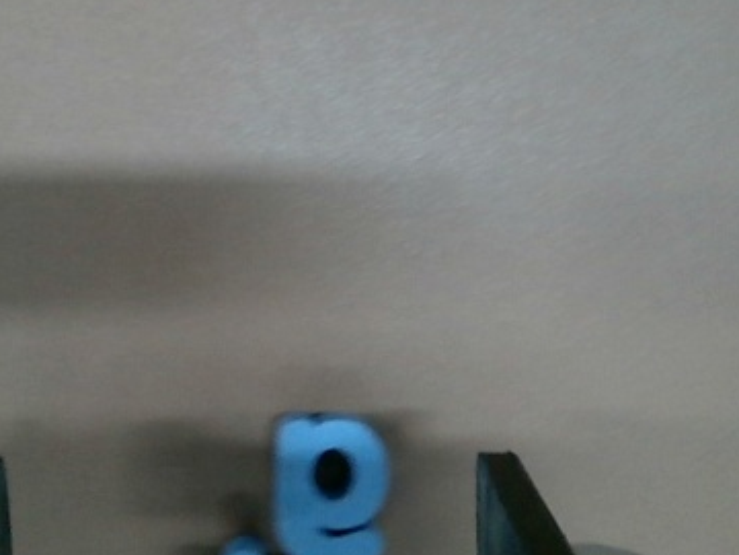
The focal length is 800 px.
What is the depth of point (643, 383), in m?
0.181
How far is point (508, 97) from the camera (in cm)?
17.8
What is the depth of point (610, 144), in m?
0.179
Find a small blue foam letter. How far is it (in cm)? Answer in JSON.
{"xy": [329, 461], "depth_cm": 17.6}
